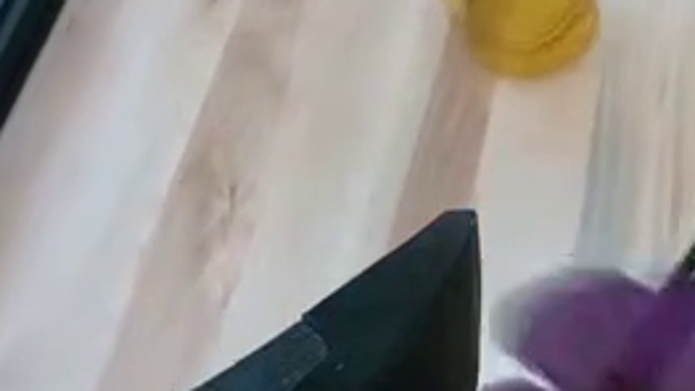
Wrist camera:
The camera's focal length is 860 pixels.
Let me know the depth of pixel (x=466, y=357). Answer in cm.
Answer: approximately 9.7 cm
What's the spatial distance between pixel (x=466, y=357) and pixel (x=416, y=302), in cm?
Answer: approximately 1.9 cm
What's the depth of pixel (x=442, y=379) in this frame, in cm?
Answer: approximately 8.6 cm
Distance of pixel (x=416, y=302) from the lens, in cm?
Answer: approximately 8.1 cm
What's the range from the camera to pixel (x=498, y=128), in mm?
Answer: approximately 341 mm
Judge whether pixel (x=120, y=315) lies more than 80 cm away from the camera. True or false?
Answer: false
